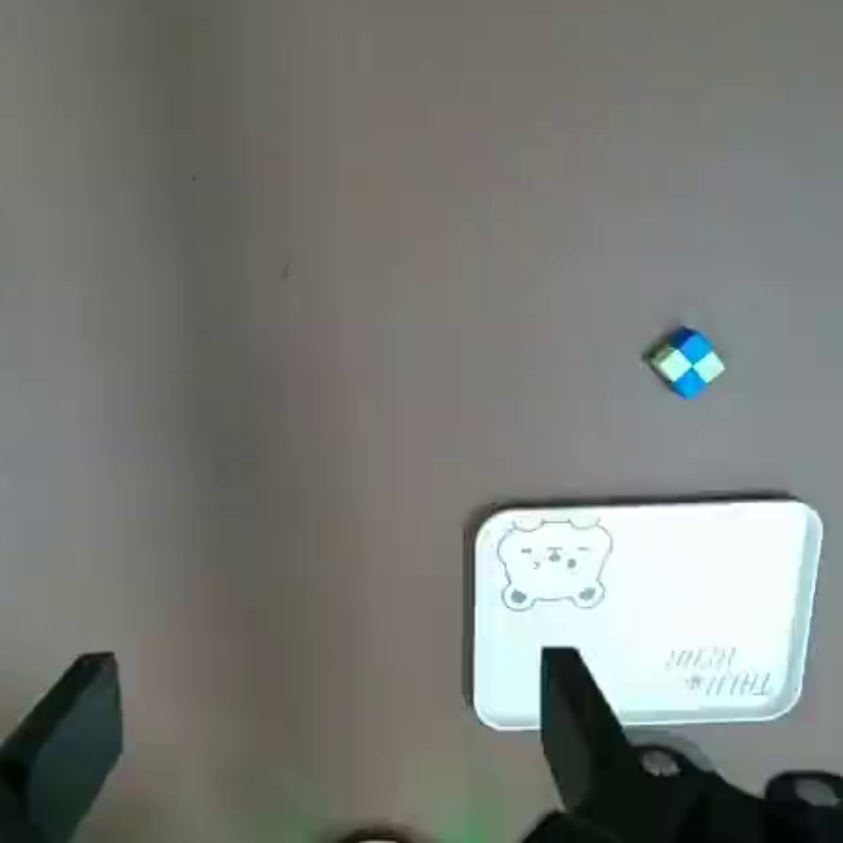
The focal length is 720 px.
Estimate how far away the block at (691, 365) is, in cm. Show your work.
Real size ≈ 5.0 cm
Edge pixels: (665, 339), (710, 384)
Size in pixels = √((710 - 665)² + (384 - 339)²) = 64 px
Distance = focal length · real size / size in pixels = 720 · 5.0 / 64 = 56.2 cm
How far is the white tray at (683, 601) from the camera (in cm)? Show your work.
Real size ≈ 30.4 cm
Edge pixels: (473, 620), (809, 610)
Size in pixels = √((809 - 473)² + (620 - 610)²) = 336 px
Distance = focal length · real size / size in pixels = 720 · 30.4 / 336 = 65.1 cm
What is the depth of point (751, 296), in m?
0.58
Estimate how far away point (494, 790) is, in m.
0.69
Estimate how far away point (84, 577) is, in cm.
62.6
